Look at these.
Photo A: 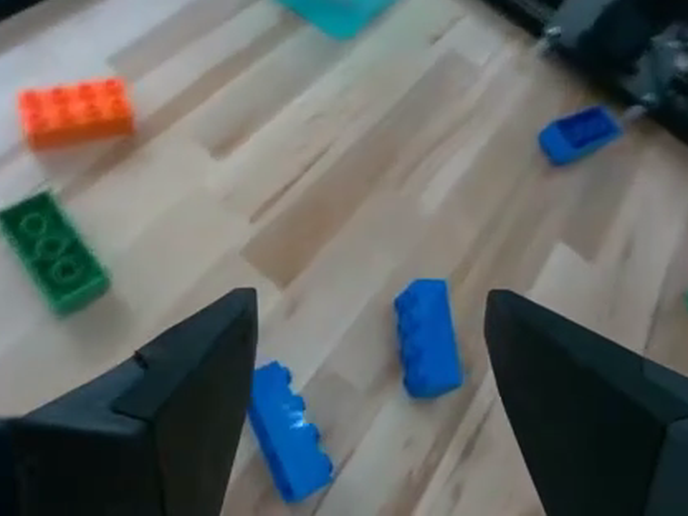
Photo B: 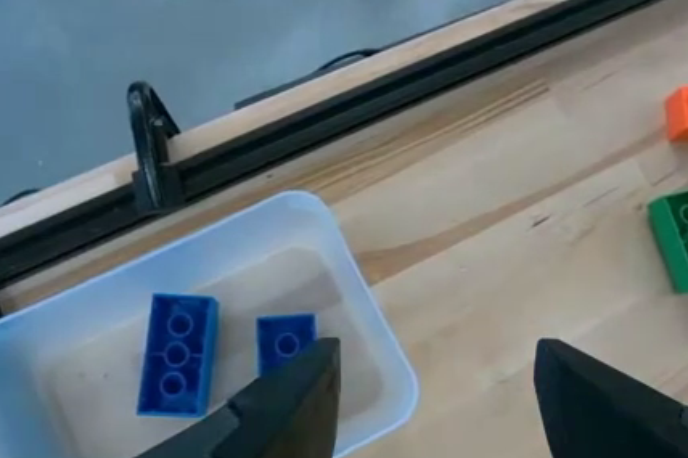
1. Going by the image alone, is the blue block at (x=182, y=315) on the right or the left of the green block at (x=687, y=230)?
left
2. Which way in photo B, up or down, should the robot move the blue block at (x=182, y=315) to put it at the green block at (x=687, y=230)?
up
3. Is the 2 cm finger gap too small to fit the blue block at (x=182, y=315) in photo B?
yes
